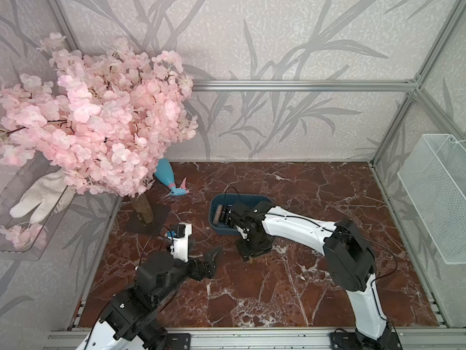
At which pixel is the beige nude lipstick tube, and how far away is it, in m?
(216, 221), 1.010 m
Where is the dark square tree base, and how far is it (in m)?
(135, 224), 1.008 m
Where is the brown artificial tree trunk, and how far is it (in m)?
(141, 205), 0.921 m
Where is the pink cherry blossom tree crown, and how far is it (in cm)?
(102, 136), 59.9 cm
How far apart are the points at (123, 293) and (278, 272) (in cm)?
52.3
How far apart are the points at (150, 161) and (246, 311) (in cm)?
54.0
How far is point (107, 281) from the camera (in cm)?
88.1
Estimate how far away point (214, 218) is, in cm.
101.2
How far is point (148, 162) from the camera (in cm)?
70.4
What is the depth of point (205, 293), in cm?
85.2
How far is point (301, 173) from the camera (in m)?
1.189
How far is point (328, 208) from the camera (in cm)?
106.8
